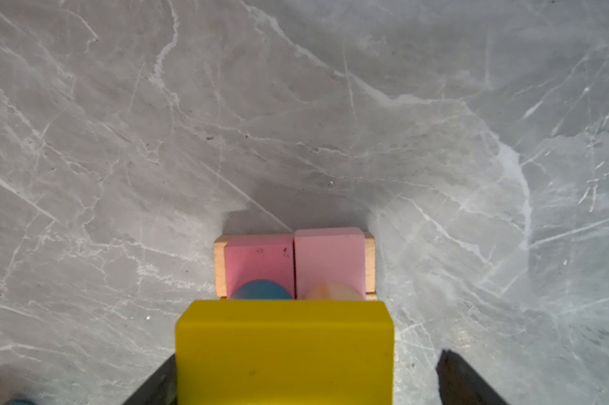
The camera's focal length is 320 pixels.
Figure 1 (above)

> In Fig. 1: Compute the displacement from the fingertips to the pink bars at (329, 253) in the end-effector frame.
right: 0.8 centimeters, up: 0.7 centimeters, forward: 4.4 centimeters
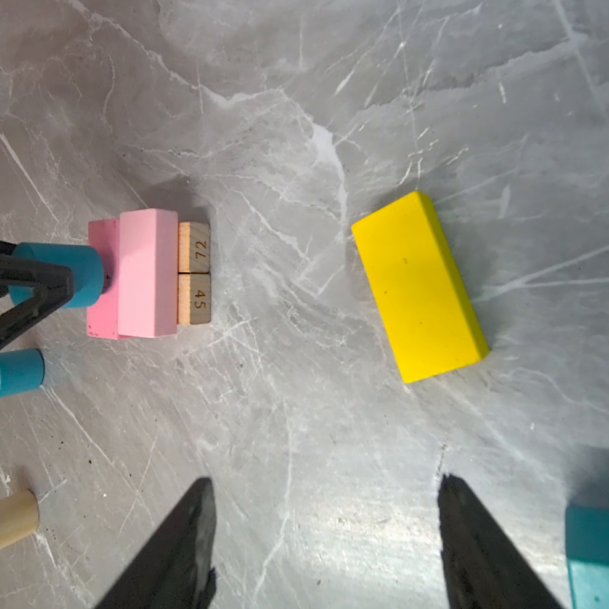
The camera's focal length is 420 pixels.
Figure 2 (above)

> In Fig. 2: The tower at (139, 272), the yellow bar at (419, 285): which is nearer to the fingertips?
the yellow bar
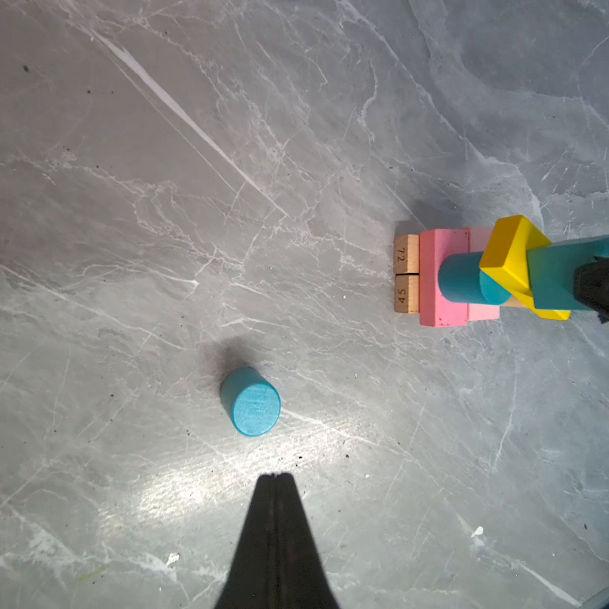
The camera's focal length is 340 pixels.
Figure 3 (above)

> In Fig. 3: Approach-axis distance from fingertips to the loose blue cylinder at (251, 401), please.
8.0 centimeters
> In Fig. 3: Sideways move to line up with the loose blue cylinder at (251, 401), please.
left: 1.1 centimeters
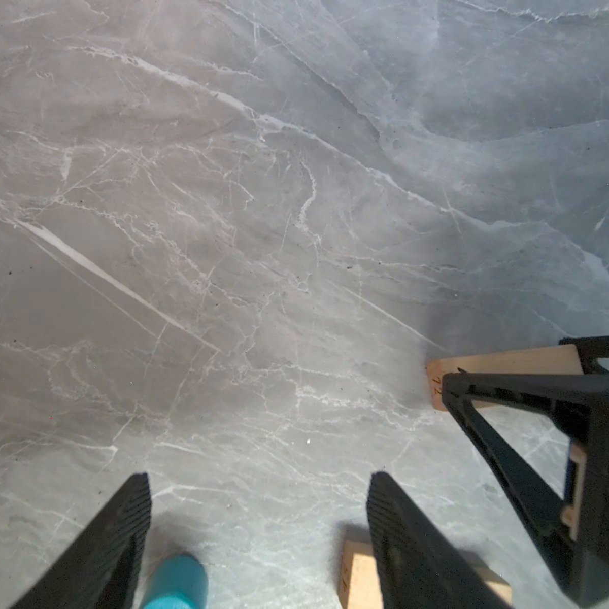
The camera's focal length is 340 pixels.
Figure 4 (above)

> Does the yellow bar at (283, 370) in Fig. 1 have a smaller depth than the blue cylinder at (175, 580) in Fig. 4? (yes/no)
yes
